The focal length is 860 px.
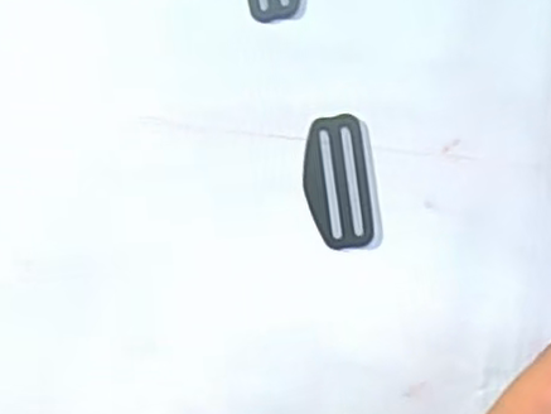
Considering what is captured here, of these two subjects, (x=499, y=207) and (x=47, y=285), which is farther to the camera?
(x=47, y=285)

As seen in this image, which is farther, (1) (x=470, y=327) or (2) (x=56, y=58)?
(2) (x=56, y=58)

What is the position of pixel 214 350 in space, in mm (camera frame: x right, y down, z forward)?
(-28, 66, 397)

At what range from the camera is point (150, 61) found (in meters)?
0.410

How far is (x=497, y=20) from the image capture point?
0.379 m

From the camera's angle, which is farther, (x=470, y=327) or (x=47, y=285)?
(x=47, y=285)

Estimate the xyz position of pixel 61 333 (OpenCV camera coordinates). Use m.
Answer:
(-0.102, 0.060, 0.417)

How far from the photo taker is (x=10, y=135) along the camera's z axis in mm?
421

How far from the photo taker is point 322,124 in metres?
0.392

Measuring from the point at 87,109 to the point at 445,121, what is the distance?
0.170 meters

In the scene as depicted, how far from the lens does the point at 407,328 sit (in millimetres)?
382

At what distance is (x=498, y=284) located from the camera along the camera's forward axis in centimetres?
37.6

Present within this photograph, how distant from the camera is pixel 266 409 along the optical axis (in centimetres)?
38.9

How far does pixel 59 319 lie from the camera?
417 millimetres

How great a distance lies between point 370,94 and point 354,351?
0.116 m

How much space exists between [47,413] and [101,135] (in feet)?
0.444

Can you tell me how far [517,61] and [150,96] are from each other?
17.1cm

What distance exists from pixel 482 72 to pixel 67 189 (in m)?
0.202

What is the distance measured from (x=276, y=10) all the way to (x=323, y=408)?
0.183 metres

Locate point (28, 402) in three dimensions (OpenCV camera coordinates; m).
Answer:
(-0.118, 0.093, 0.420)

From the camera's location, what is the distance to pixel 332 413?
1.255ft
